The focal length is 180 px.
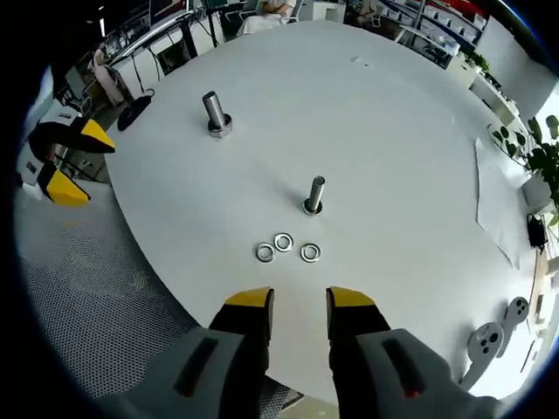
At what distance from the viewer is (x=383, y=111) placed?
0.864 feet

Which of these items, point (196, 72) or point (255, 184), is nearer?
point (255, 184)

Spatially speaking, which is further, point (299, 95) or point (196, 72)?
point (196, 72)

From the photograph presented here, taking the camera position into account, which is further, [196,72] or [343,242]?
[196,72]

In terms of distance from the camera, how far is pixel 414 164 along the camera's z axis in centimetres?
22.1

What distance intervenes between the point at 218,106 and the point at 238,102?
0.277 ft

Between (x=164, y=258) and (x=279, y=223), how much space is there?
144 mm

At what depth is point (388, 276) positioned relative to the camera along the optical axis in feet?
0.550

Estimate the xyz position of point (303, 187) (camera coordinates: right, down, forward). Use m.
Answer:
(0.012, -0.023, 0.205)

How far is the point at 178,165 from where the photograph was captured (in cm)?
21.8

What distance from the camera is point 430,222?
18.9cm

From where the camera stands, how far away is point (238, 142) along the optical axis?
0.754 ft

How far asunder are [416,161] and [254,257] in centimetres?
25.5

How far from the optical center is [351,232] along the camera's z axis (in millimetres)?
186

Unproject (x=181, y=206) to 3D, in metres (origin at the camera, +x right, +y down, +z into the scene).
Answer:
(-0.136, -0.001, 0.195)

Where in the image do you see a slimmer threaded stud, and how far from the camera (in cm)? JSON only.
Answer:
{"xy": [313, 195], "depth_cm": 15.9}

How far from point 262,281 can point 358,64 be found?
508 mm

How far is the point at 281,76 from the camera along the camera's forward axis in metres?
0.298

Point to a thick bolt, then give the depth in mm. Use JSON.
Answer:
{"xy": [215, 113], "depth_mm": 200}
